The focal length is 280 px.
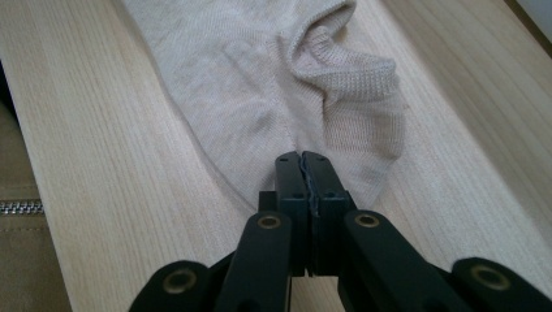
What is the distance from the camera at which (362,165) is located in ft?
0.33

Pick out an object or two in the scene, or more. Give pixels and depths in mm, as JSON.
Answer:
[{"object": "sock", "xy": [272, 98], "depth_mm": 109}, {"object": "cuff", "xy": [348, 61], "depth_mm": 102}]

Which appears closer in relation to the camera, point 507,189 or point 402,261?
point 402,261

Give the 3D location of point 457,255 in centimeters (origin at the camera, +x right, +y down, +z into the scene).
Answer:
(6.8, 3.7, 10.5)

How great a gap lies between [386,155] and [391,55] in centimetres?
4.6

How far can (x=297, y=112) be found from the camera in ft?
0.35

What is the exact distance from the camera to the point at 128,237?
0.12m

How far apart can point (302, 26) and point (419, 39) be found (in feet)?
0.18

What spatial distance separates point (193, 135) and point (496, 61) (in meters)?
0.13

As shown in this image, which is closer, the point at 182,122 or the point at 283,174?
the point at 283,174

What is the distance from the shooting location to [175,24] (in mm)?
135

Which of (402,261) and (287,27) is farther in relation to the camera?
(287,27)

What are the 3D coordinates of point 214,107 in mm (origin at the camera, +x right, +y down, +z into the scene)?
(-27, -21, 125)

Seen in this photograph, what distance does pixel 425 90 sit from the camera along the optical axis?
0.12m

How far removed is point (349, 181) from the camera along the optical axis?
0.10m

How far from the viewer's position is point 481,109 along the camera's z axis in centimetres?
11.4

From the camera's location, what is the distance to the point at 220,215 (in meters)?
0.12

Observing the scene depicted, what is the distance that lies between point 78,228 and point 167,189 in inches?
1.64
